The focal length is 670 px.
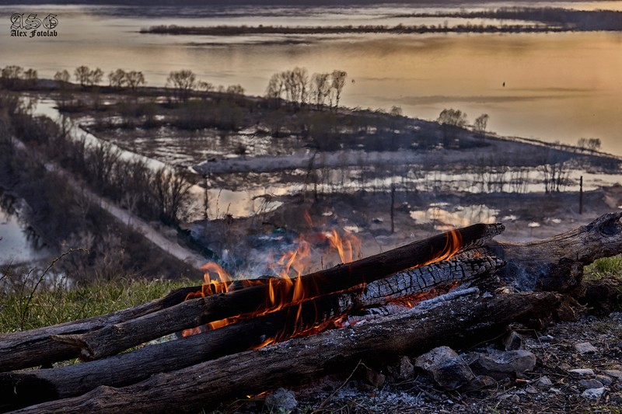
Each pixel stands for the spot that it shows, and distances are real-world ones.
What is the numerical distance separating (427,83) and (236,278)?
153ft

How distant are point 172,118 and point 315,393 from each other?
59.3 m

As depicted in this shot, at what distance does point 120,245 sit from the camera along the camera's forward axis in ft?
122

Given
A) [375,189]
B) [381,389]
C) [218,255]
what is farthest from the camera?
[375,189]

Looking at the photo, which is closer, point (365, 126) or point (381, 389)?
point (381, 389)

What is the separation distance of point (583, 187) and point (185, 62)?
155 ft

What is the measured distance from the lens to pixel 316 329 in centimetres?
469

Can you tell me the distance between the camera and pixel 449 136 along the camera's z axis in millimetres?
46156

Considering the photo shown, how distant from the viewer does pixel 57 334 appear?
438 centimetres

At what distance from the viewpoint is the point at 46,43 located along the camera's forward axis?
252ft

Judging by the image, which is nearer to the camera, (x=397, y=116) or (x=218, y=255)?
(x=218, y=255)

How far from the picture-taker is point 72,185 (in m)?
48.7

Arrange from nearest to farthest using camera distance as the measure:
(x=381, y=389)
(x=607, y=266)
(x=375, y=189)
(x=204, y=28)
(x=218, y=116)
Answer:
(x=381, y=389)
(x=607, y=266)
(x=375, y=189)
(x=218, y=116)
(x=204, y=28)

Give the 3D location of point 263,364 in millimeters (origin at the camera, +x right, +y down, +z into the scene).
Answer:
(-290, 973, 4121)

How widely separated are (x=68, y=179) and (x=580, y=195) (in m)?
35.6

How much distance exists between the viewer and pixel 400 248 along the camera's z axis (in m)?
4.95

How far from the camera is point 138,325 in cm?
428

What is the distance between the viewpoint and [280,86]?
5503 centimetres

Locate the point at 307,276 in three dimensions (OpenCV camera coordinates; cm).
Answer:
(-2, 48, 468)

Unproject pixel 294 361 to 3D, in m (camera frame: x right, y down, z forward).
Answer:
(-0.10, 0.97, 4.17)

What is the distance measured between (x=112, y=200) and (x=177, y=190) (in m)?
6.72

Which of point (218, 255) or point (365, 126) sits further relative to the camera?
point (365, 126)

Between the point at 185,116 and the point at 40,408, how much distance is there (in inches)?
2259
